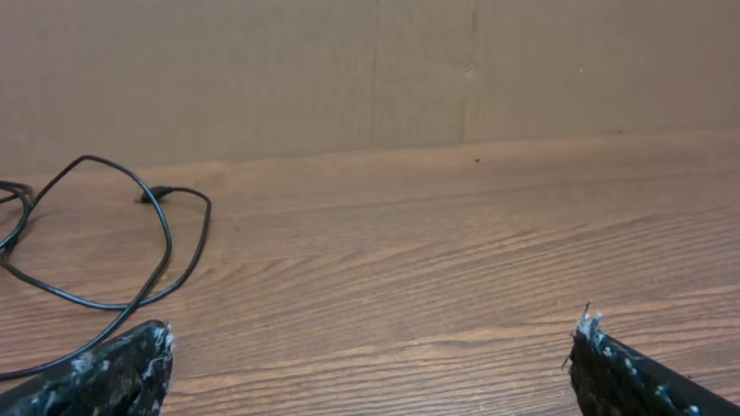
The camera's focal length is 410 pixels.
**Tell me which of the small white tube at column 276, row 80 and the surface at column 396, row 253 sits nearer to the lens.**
no small white tube in this image

